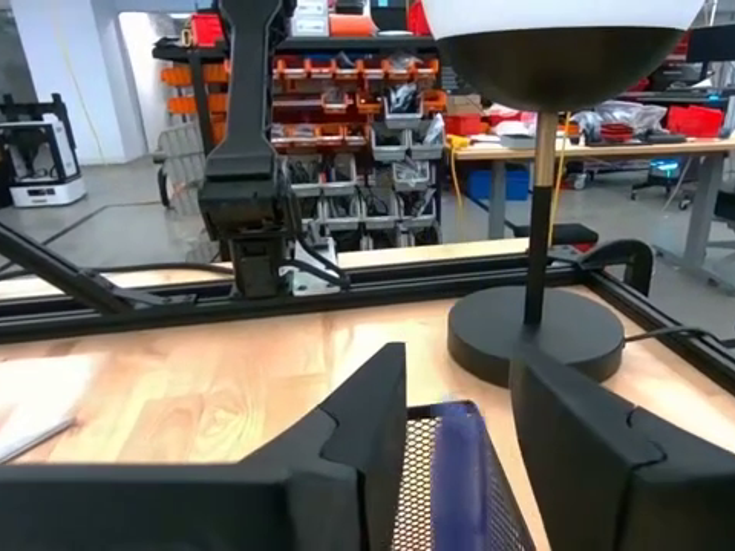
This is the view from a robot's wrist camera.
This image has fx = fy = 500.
Of pixel (101, 159) and pixel (362, 68), which lies nearer to the camera? pixel (362, 68)
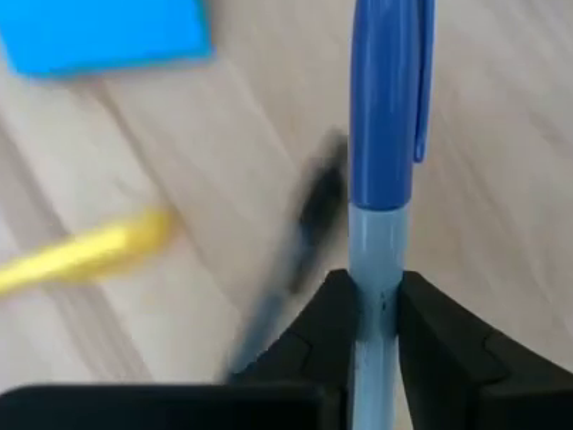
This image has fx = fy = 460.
Of pixel (204, 295) and the blue-capped pen at (382, 83), which lies nearer to the camera? the blue-capped pen at (382, 83)
